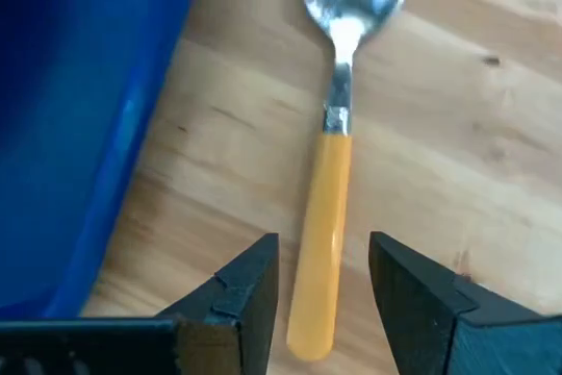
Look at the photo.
how far is the spoon located at (323, 229) in front of gripper along the direction its pointing
[millimetres] Digits only.
26
